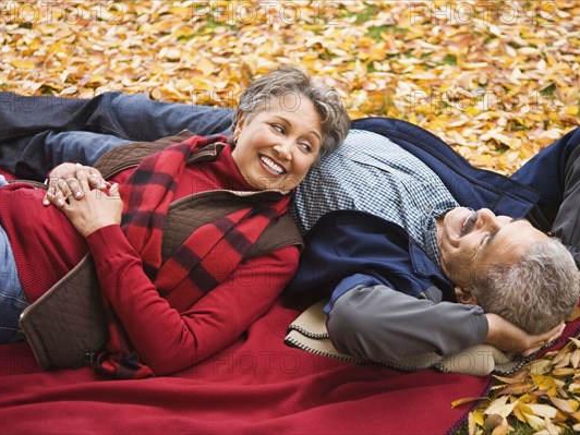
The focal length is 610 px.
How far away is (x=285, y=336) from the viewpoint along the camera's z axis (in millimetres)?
2932

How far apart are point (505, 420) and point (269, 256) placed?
1.26 meters

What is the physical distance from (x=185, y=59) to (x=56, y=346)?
150 inches

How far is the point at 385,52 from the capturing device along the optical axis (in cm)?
585

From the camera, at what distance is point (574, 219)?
2.98 metres

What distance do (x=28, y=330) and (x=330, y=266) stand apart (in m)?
1.32

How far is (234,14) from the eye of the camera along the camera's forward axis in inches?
260

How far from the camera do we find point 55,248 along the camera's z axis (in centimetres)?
261

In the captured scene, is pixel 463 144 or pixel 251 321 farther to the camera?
pixel 463 144

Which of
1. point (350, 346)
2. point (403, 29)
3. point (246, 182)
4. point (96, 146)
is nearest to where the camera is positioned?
point (350, 346)

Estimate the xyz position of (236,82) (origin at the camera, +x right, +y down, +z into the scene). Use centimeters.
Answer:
(-47, -118, 539)

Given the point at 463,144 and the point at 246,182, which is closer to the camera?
the point at 246,182

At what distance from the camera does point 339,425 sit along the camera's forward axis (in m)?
2.47

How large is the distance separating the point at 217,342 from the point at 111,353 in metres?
0.45

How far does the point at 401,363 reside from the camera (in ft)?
8.77

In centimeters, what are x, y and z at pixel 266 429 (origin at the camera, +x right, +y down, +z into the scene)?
(-9, 83, 242)

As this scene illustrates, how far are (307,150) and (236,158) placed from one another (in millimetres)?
357

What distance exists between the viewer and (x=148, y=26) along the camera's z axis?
6.38 metres

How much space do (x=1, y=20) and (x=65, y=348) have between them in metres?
5.22

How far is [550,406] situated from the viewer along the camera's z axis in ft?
8.94

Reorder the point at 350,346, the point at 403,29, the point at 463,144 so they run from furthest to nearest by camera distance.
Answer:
the point at 403,29
the point at 463,144
the point at 350,346

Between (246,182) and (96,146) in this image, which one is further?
(96,146)

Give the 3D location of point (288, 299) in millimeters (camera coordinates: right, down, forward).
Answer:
(-8, 421, 3161)
